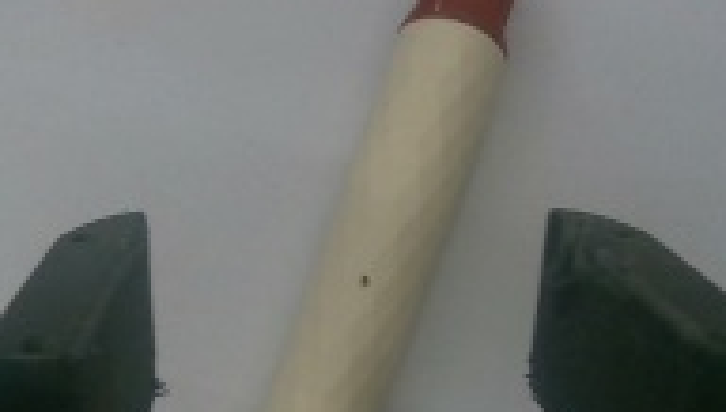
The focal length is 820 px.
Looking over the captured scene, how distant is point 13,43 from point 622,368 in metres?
0.168

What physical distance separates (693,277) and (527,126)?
0.102 metres

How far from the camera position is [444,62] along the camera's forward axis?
0.170 metres

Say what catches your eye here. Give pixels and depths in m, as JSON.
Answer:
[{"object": "red-tipped cream handle", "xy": [376, 304], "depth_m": 0.153}]

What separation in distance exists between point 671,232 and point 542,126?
3.5 centimetres

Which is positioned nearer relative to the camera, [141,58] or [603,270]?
[603,270]

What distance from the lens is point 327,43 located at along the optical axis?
0.196 meters

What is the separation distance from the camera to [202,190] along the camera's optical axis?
18.0 centimetres

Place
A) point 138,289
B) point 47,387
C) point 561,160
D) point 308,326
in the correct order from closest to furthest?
point 47,387 → point 138,289 → point 308,326 → point 561,160

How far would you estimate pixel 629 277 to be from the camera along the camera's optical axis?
3.40 inches

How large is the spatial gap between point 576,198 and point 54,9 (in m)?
0.131

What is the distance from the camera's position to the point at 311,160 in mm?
183

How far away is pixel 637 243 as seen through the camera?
0.095 m

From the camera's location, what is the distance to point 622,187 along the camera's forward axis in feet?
0.591

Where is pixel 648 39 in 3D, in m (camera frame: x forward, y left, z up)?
(0.195, -0.063, 0.037)

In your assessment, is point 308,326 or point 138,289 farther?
point 308,326

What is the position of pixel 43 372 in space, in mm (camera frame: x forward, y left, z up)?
(69, 28, -15)

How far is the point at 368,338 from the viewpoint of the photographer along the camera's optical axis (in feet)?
0.495
